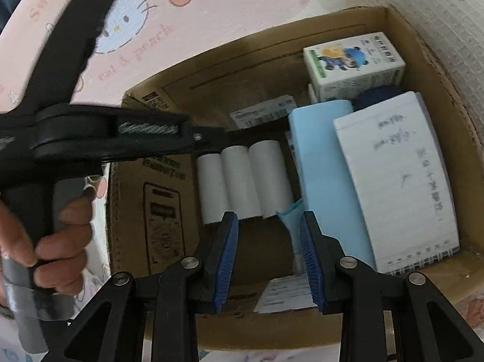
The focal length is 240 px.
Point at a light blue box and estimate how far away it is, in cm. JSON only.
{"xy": [324, 166], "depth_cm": 18.4}
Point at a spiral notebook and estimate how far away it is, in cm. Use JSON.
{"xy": [396, 181], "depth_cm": 15.2}
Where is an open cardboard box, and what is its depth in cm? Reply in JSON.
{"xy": [175, 204], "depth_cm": 26.4}
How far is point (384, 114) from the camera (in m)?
0.159
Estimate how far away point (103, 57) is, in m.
0.421
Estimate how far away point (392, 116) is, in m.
0.156
